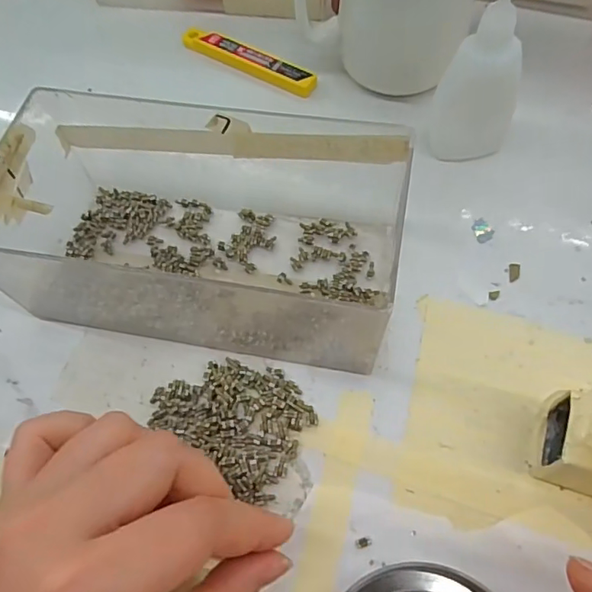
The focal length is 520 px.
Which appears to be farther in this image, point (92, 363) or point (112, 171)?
point (112, 171)

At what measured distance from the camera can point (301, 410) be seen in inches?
9.12

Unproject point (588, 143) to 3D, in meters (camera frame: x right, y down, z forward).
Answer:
(0.171, -0.089, 0.301)

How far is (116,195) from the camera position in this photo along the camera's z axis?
11.48 inches

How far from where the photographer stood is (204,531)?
0.15m

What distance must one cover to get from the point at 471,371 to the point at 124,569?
16.8 cm

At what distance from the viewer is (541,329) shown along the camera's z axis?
24.7 centimetres

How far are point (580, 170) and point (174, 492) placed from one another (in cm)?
27.1

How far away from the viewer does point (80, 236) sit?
280 millimetres

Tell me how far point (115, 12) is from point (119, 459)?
380 mm

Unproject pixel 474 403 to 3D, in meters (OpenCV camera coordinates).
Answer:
(0.080, 0.048, 0.232)

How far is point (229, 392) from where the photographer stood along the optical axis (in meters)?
0.23

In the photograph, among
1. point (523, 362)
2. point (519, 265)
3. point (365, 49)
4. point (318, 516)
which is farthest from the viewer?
point (365, 49)

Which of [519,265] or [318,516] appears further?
[519,265]

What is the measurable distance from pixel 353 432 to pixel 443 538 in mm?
54

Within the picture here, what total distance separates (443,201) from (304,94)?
0.377 feet

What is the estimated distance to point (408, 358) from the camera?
244mm

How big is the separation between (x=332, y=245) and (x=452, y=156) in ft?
0.30

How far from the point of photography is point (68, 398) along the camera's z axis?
245 millimetres

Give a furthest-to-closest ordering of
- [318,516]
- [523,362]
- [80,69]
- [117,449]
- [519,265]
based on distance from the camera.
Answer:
[80,69] > [519,265] > [523,362] > [318,516] > [117,449]

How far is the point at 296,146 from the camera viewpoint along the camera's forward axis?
23.8 cm

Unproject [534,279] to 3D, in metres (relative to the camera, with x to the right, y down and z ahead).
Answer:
(0.120, -0.008, 0.259)

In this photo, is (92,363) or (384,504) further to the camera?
(92,363)
